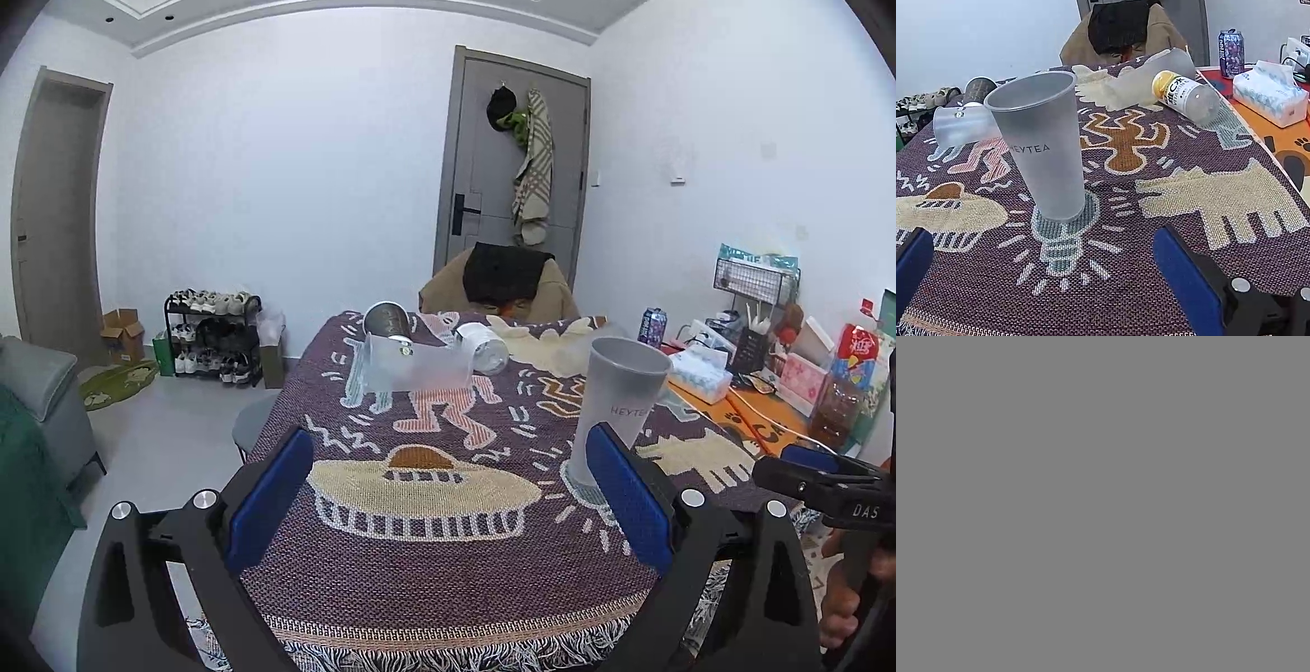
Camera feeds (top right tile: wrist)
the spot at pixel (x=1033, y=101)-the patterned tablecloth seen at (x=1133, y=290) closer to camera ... The patterned tablecloth seen at (x=1133, y=290).
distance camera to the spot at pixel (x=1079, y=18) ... 170.8 centimeters.
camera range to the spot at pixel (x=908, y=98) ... 179.8 centimeters.
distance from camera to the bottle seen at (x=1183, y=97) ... 43.5 centimeters.
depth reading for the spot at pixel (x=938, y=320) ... 20.5 centimeters.
